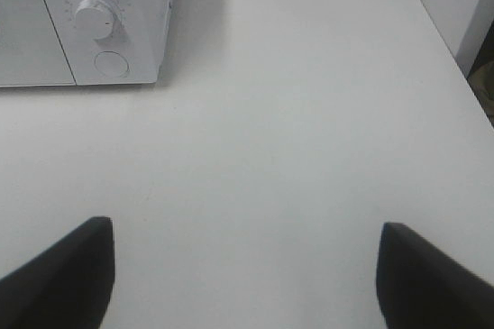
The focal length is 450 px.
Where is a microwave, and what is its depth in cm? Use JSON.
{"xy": [62, 8], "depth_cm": 44.6}
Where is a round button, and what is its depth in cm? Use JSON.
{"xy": [112, 65], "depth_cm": 49.9}
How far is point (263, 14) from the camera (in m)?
0.638
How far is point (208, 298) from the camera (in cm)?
36.2
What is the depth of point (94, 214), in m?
0.418
